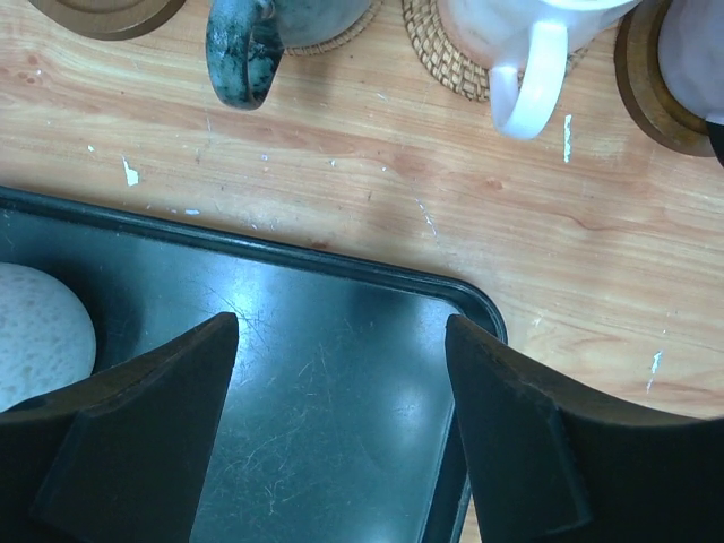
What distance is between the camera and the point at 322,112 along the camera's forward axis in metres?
0.249

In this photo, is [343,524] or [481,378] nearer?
[481,378]

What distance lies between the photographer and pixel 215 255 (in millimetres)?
261

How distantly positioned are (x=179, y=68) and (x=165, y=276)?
0.121 meters

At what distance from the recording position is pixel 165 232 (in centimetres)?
25.7

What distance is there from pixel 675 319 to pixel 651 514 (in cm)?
25.5

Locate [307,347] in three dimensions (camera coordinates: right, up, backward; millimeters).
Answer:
(-31, -48, -266)

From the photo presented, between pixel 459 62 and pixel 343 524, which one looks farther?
pixel 343 524

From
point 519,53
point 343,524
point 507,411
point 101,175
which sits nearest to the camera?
point 507,411

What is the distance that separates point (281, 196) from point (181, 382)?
0.168 m

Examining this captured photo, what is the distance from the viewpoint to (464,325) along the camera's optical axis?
0.132 metres

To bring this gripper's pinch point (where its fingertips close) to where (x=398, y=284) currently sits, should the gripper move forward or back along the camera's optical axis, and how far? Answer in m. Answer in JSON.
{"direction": "forward", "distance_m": 0.106}

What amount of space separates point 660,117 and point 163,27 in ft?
0.912

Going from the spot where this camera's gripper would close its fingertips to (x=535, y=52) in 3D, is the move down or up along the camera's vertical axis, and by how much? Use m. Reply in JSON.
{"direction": "up", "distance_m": 0.099}

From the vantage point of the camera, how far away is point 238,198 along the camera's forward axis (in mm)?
257

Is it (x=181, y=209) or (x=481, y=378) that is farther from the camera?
(x=181, y=209)

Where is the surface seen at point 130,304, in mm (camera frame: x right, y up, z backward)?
(-139, -22, -266)

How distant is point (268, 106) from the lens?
25.0 centimetres

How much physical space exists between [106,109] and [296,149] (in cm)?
11.4

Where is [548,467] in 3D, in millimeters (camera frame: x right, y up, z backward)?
(31, -32, -71)

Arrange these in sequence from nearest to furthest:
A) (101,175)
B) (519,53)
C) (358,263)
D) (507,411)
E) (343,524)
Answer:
(507,411) → (519,53) → (358,263) → (101,175) → (343,524)

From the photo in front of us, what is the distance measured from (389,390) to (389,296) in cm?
5.8

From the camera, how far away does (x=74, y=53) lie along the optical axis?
25.1cm

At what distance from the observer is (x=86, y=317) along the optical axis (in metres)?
0.248

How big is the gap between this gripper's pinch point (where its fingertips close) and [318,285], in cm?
11.3

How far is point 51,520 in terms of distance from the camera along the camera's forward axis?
64 millimetres

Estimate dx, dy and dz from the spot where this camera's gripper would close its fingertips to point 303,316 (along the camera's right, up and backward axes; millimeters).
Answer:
(-26, -9, -115)
